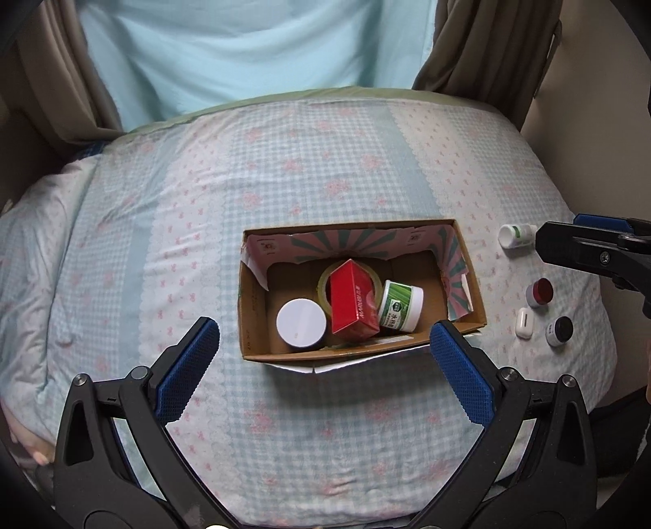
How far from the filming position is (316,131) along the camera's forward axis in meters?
0.559

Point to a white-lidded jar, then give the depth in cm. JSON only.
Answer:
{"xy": [301, 322], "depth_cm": 33.1}

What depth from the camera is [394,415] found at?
0.999 ft

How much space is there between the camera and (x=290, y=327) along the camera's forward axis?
328 mm

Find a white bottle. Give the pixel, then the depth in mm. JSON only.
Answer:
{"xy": [516, 236], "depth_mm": 387}

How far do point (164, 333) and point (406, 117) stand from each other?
751 mm

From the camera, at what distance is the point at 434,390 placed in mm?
319

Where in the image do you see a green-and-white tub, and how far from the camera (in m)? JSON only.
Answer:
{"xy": [400, 304], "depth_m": 0.319}

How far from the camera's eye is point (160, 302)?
380 mm

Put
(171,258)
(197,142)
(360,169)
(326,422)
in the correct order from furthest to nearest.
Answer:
(197,142), (360,169), (171,258), (326,422)

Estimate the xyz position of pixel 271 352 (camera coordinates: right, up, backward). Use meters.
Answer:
(-0.079, -0.153, -0.345)

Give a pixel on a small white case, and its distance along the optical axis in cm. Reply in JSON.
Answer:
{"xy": [523, 322], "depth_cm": 34.5}

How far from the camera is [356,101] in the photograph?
0.619 m

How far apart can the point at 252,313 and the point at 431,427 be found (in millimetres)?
322

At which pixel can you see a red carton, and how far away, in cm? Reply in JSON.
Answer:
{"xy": [352, 303], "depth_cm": 29.5}

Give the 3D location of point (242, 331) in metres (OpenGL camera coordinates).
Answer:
(-0.097, -0.096, -0.272)

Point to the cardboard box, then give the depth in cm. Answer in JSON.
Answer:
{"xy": [250, 317], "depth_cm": 30.4}

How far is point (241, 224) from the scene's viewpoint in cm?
45.0

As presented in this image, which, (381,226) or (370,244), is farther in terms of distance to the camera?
(370,244)

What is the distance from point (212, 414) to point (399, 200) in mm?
508

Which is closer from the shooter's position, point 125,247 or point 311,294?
point 311,294

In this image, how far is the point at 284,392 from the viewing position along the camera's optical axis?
323 millimetres

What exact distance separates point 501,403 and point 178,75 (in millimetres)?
1124
